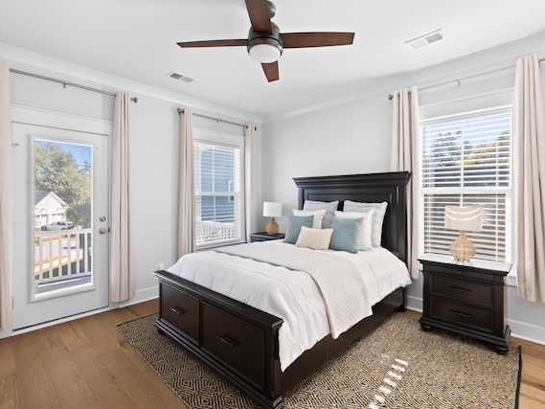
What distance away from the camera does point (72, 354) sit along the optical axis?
2.57 meters

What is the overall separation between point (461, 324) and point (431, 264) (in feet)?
1.91

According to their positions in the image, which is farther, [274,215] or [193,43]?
[274,215]

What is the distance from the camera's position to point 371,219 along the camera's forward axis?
336 cm

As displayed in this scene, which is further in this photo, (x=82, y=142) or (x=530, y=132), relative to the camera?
(x=82, y=142)

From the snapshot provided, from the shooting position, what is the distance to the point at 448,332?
9.00 feet

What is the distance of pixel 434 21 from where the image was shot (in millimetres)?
2328

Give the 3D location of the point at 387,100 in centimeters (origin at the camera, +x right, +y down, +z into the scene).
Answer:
(149, -135, 364)

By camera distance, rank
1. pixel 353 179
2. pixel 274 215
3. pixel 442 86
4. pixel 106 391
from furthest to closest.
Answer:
pixel 274 215 > pixel 353 179 > pixel 442 86 > pixel 106 391

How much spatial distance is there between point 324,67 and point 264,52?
1.45 metres

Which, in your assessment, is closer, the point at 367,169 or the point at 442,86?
the point at 442,86

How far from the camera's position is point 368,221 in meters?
3.27

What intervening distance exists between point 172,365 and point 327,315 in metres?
1.32

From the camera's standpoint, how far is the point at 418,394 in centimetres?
192

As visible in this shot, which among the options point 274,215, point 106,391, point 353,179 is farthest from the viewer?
point 274,215

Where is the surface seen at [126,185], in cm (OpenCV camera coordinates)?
(-178, -24, 360)

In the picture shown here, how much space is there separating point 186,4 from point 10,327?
3.36 metres

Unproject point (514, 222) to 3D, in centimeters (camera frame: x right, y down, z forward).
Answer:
(240, 18, 273)

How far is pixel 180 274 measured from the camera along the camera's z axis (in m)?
2.78

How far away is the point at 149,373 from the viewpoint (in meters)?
2.26

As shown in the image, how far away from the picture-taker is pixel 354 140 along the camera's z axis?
4.00 metres

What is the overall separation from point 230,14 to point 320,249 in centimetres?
230

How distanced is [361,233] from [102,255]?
120 inches
